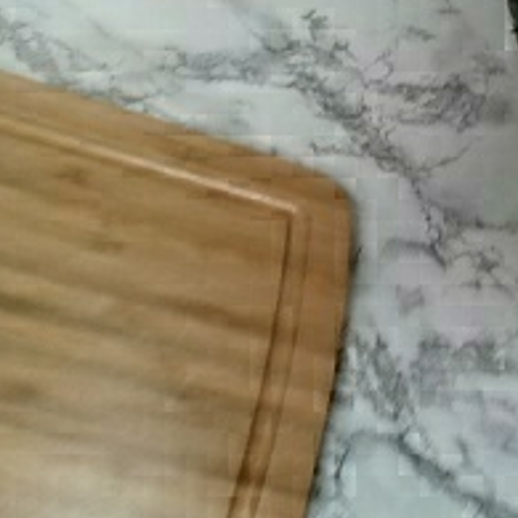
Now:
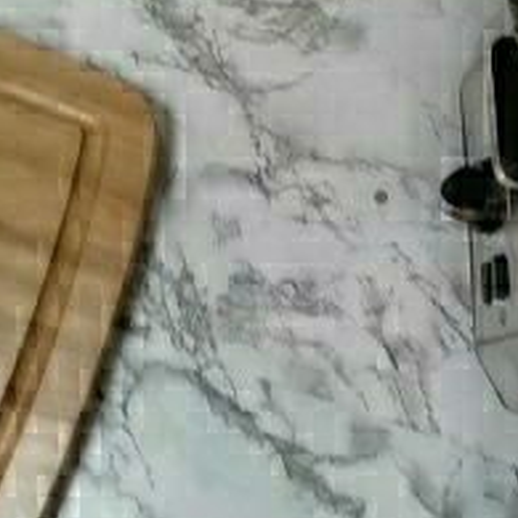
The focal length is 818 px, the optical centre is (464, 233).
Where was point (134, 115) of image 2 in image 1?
[327, 200]
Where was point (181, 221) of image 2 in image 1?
[370, 295]
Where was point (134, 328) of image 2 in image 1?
[340, 399]
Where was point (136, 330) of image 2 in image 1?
[342, 401]
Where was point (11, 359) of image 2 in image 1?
[243, 440]
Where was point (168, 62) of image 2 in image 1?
[343, 150]
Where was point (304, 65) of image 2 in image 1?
[460, 141]
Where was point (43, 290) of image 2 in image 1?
[266, 370]
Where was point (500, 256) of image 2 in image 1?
out of view
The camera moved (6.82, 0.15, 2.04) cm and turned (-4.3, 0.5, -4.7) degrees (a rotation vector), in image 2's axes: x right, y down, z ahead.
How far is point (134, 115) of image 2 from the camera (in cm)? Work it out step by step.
In image 1: (327, 200)
Lens distortion: small
With the camera's turn undone = (327, 200) rotated by (4.3, -0.5, 4.7) degrees = (324, 127)
Shift in x = 324 - 134 = 190 px
Pixels from centre = 324 - 464 = -140 px
Depth = (focal length * move right - pixels from centre * move ahead) / shift = (818 * 6.82 - (-140) * 2.04) / 190 = (5578.76 - (-285.6)) / 190 = 5864.36 / 190 = 30.9 cm
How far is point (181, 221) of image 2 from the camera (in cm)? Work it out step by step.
In image 1: (370, 295)
Lens distortion: small
With the camera's turn undone = (370, 295) rotated by (4.3, -0.5, 4.7) degrees = (361, 225)
Shift in x = 361 - 181 = 180 px
Pixels from centre = 361 - 464 = -103 px
Depth = (focal length * move right - pixels from centre * move ahead) / shift = (818 * 6.82 - (-103) * 2.04) / 180 = (5578.76 - (-210.12)) / 180 = 5788.88 / 180 = 32.2 cm
